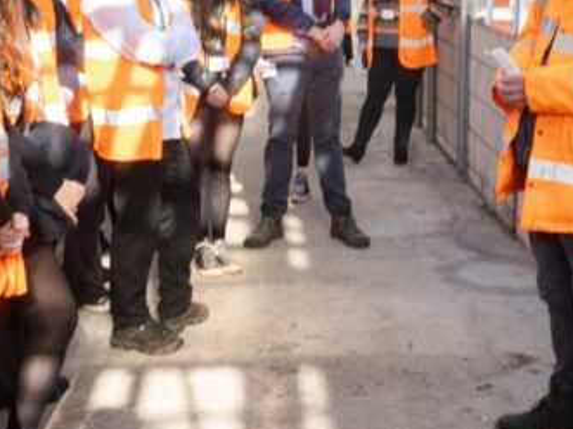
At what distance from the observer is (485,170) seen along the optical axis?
6.38m

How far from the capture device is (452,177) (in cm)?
712

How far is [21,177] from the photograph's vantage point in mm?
2530

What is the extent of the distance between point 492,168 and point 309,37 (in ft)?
5.24

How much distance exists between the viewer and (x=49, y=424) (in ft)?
11.4

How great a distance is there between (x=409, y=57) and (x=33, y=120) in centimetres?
458

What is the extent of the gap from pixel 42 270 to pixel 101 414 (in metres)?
0.90

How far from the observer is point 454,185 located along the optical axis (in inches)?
270

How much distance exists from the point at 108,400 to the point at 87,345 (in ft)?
1.73

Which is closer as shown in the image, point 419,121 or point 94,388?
point 94,388

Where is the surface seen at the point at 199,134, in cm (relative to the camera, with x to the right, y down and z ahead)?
(-38, -36, 483)

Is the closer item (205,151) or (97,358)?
(97,358)

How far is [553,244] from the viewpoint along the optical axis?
9.83 ft

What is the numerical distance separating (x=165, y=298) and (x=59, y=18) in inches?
49.9

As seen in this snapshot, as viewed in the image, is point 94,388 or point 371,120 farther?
point 371,120

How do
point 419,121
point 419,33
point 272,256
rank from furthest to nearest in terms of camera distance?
point 419,121 → point 419,33 → point 272,256

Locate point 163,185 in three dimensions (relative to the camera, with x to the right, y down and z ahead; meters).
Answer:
(-0.48, -0.11, 4.27)

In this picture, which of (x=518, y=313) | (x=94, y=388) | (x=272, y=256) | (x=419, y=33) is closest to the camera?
(x=94, y=388)

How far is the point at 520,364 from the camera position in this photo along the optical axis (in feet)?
12.9

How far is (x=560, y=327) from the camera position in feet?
10.3

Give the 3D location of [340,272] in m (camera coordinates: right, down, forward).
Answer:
(0.25, 0.26, 5.04)

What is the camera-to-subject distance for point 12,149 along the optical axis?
261 cm

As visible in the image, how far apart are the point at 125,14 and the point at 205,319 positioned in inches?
53.0
